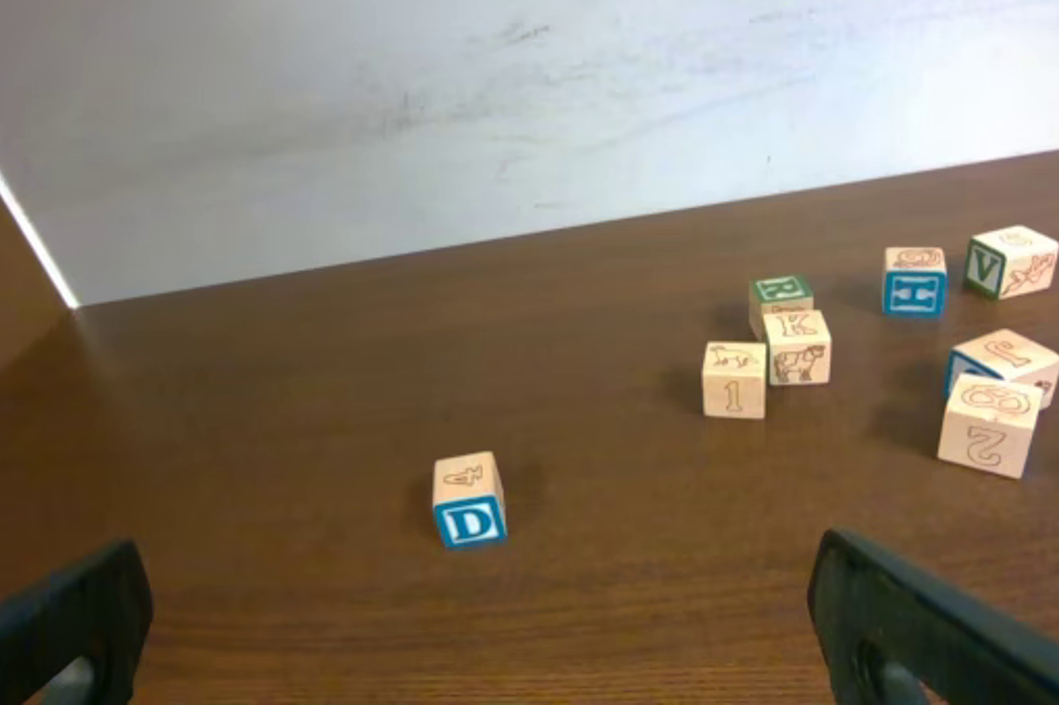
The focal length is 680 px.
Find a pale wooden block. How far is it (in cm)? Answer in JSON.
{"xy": [993, 406], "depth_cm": 28.2}
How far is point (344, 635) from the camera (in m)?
0.29
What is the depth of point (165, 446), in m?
0.45
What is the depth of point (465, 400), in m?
0.42
